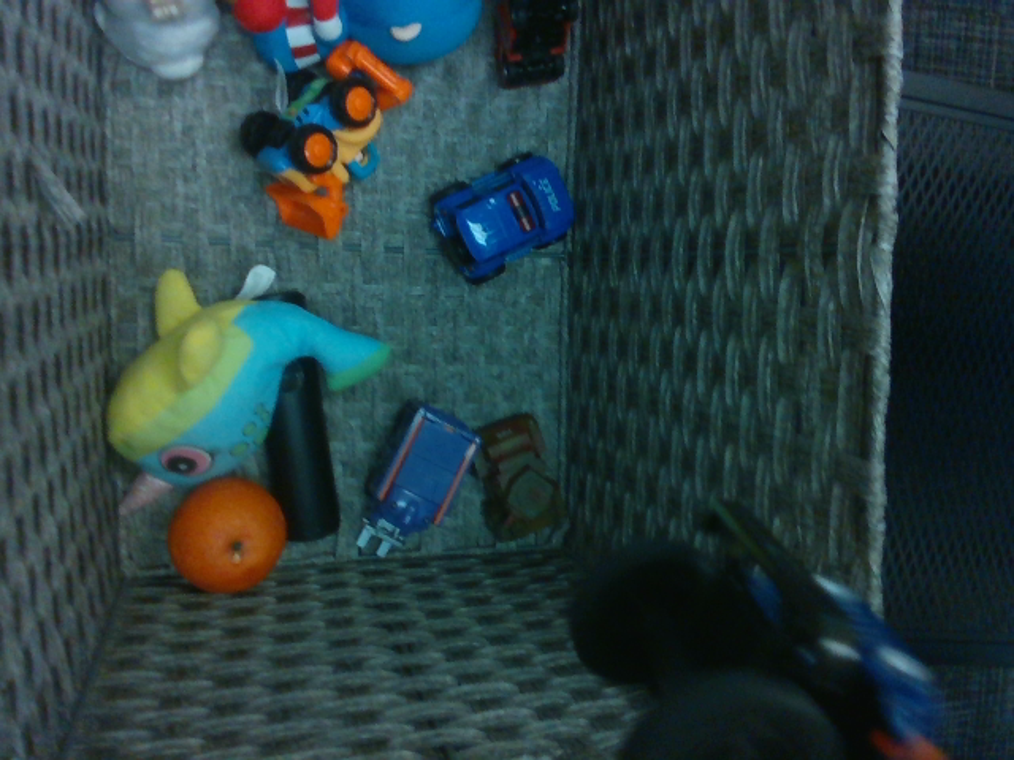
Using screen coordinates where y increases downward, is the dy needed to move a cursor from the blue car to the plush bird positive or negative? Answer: positive
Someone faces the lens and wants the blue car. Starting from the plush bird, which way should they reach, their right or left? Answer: left
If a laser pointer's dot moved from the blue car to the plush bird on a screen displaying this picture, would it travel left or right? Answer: left
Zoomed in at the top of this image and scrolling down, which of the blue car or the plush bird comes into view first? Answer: the blue car
